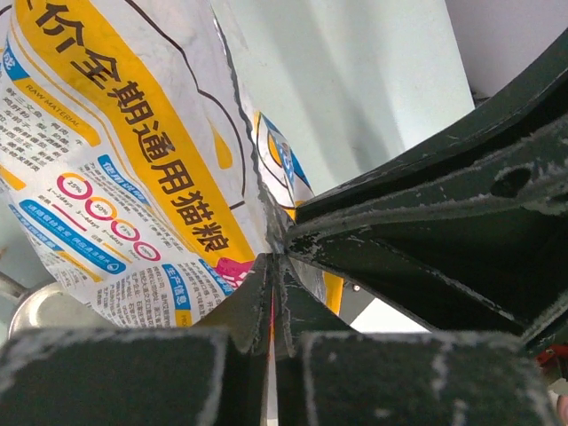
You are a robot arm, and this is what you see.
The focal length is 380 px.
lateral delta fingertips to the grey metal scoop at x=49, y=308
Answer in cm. left 20.3
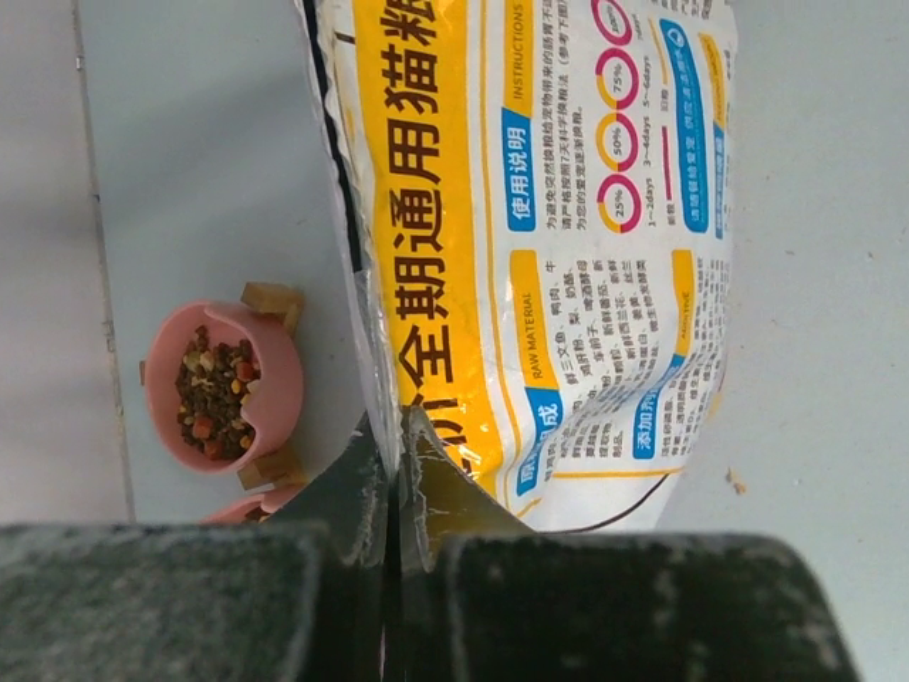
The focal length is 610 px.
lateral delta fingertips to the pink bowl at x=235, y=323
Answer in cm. left 11.3
